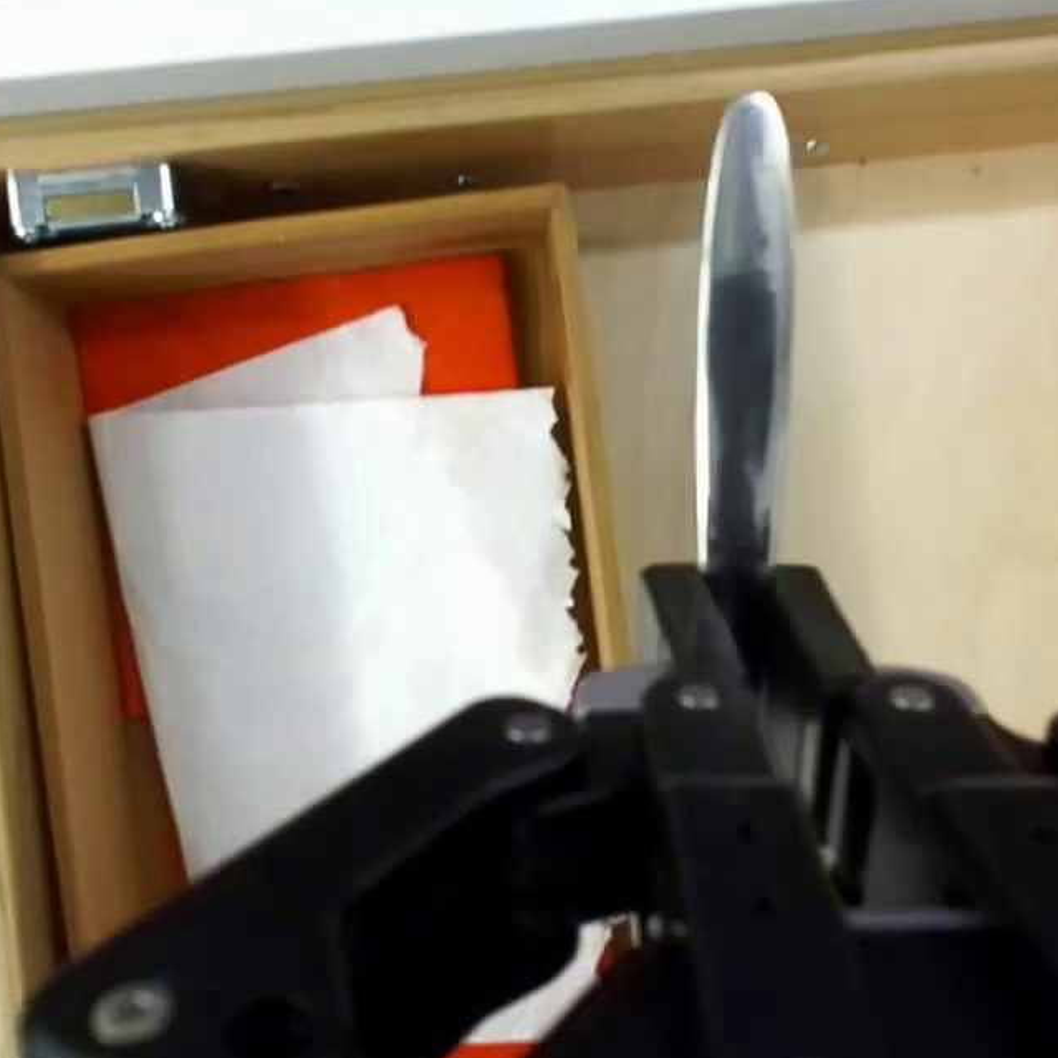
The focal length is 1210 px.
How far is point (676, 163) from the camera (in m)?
0.35
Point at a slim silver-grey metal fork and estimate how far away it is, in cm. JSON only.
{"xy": [749, 328], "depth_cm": 16.0}
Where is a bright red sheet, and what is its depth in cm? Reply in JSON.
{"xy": [446, 320], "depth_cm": 35.9}
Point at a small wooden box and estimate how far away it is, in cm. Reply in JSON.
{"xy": [280, 232], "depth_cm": 31.8}
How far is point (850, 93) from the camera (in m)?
0.31
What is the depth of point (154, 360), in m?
0.36
